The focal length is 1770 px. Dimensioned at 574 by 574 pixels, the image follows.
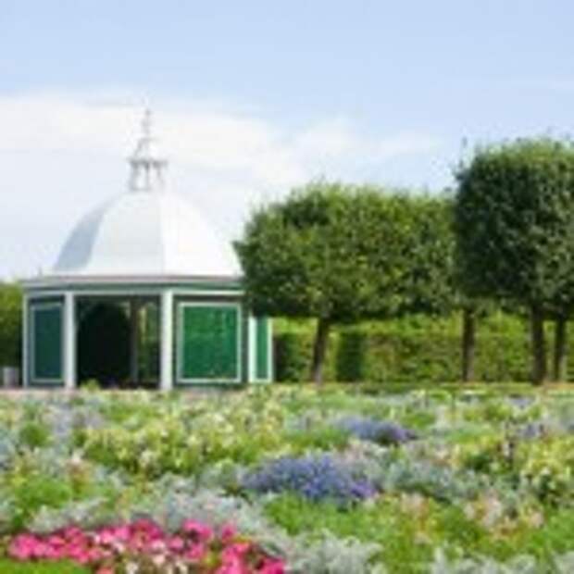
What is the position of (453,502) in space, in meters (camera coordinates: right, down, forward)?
(1.15, 1.49, 12.30)

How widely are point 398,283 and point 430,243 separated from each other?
1.74 m

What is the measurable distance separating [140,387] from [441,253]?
10166 mm

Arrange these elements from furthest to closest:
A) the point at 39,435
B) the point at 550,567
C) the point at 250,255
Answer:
the point at 250,255
the point at 39,435
the point at 550,567

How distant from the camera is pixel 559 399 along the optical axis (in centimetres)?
2491

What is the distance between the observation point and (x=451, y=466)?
13.6m

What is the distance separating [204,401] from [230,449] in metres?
7.17

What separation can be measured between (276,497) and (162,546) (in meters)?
2.06

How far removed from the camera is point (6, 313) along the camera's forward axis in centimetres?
6353

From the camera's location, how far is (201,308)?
5472 centimetres

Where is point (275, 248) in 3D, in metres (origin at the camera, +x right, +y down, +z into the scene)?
(-0.35, -1.16, 53.50)

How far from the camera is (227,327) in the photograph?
181 feet

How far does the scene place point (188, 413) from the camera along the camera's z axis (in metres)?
18.5

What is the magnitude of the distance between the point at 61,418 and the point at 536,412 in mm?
4996

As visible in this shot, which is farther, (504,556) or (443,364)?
(443,364)

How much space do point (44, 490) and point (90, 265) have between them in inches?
1750

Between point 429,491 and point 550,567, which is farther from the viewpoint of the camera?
point 429,491

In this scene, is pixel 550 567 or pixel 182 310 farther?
pixel 182 310

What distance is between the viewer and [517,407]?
20.2 metres

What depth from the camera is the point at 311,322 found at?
63.2 metres

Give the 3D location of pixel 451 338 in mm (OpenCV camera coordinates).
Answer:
(5677, 1775, 61250)

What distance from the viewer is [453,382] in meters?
58.7

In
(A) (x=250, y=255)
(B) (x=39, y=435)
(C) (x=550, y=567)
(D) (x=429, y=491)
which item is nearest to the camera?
(C) (x=550, y=567)
